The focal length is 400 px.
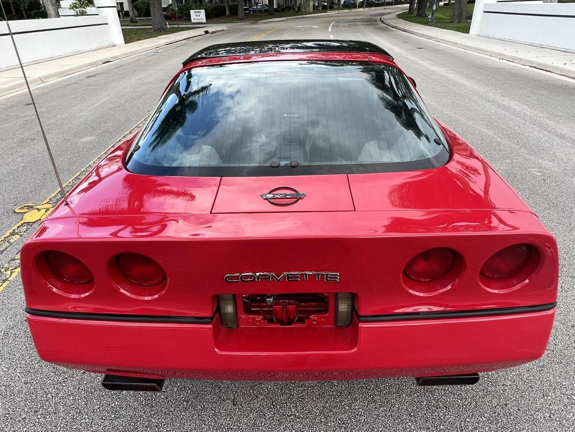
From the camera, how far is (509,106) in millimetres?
7684

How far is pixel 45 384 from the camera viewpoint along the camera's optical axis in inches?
85.8

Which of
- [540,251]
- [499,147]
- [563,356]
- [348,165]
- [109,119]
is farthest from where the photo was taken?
[109,119]

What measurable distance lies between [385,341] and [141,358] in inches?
38.6

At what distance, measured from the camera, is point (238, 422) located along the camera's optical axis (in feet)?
6.39

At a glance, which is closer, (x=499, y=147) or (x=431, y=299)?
(x=431, y=299)

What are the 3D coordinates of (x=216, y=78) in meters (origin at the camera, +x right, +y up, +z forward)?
(-0.43, 0.83, 2.39)

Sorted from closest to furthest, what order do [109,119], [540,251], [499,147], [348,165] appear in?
1. [540,251]
2. [348,165]
3. [499,147]
4. [109,119]

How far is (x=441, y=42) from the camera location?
18.4 meters

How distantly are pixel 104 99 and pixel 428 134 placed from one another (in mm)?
8682

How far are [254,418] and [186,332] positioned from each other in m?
0.72

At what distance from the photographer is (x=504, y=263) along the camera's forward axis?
1543mm

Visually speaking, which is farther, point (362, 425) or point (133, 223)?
point (362, 425)

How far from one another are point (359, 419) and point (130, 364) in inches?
44.2

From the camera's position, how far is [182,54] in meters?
15.6

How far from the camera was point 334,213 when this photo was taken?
5.09ft

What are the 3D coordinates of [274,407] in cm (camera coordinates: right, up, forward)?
(-6, -97, 201)

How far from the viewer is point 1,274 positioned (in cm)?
315

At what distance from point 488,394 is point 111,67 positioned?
1491cm

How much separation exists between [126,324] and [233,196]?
0.66m

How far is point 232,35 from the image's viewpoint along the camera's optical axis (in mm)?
23064

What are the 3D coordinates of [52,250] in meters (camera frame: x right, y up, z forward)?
(-0.90, -0.13, 1.51)

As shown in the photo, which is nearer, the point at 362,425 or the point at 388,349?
the point at 388,349
